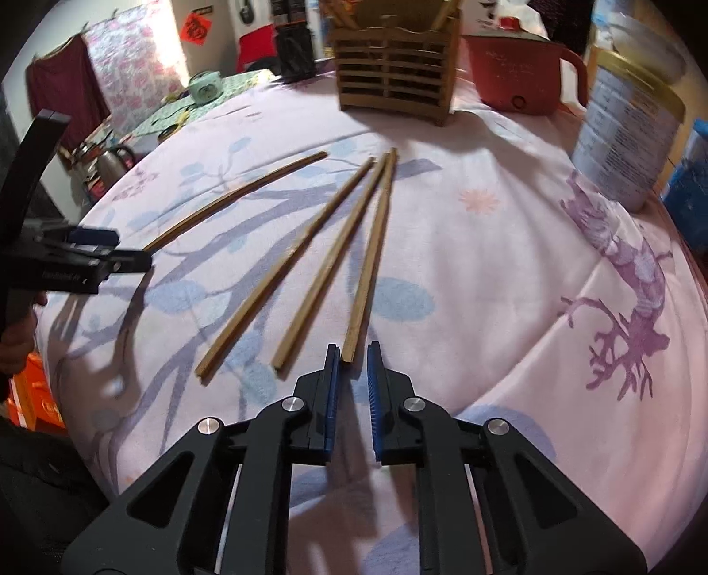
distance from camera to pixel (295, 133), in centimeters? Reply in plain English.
The camera is separated from pixel (295, 133) by 27 centimeters.
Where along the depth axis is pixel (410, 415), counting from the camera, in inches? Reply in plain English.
The camera sees pixel (410, 415) at a depth of 3 inches.
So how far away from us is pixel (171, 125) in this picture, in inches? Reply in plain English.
The distance from the camera to pixel (171, 125) is 43 inches.
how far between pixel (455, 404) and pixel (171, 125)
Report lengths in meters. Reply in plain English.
As the crow flies, pixel (455, 404) to pixel (171, 125) is 1.75 meters.
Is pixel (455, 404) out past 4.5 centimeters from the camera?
yes
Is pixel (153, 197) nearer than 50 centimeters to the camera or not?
yes
